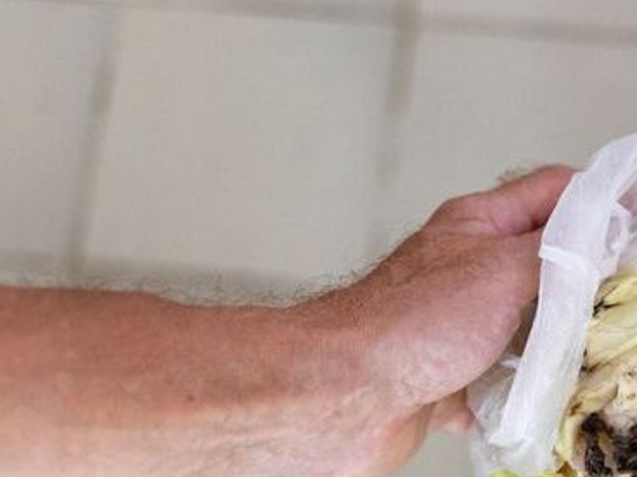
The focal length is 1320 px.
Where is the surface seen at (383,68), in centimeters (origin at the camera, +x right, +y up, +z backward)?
(5, 14, -110)

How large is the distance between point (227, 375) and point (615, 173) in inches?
7.6

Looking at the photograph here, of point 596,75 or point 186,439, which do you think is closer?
point 186,439

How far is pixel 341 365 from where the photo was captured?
0.59 m

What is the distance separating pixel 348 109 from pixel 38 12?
284 millimetres

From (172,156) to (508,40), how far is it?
29 cm

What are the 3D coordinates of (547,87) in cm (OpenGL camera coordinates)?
(19, 12, -107)

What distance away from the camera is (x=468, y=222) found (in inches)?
24.2

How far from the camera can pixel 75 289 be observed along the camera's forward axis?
0.62 m

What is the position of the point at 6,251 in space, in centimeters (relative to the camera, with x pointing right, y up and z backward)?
(-25, -1, -112)

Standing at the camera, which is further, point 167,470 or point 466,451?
point 466,451

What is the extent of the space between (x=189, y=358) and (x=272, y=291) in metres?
0.46

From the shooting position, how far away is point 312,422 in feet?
1.99

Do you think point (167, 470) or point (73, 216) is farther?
point (73, 216)

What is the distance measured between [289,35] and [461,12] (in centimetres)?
14

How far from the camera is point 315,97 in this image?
1106 millimetres

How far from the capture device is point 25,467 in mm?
588

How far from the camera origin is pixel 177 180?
1115 millimetres

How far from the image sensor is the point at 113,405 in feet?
1.93

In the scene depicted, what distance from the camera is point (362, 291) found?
23.8 inches

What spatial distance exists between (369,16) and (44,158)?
0.96 ft
